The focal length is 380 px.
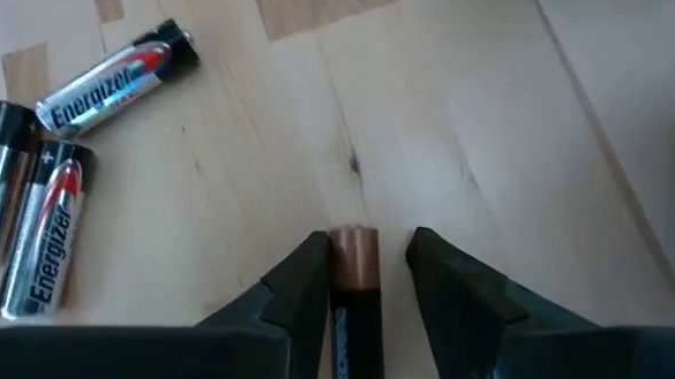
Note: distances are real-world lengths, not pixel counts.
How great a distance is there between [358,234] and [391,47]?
5.4 centimetres

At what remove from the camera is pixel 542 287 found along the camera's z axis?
98 millimetres

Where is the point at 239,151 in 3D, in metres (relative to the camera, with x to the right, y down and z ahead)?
(-0.026, -0.010, 0.101)

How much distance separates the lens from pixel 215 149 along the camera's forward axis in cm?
10.1

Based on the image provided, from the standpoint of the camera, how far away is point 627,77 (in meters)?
0.11

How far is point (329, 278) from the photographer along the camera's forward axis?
0.09m

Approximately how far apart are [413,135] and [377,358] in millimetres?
58

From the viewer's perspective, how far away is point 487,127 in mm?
103

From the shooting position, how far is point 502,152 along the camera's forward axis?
0.336 ft

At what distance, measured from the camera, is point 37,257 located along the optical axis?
0.09 meters

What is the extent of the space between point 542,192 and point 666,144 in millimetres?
38

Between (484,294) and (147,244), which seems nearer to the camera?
(484,294)

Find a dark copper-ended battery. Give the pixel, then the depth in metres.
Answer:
(353, 280), 0.092 metres

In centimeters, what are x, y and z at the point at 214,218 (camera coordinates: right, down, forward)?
(-3.2, 0.8, 9.8)

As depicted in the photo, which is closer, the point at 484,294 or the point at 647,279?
the point at 484,294

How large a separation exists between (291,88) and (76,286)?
77 millimetres

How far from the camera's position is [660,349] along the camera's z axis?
0.04 meters
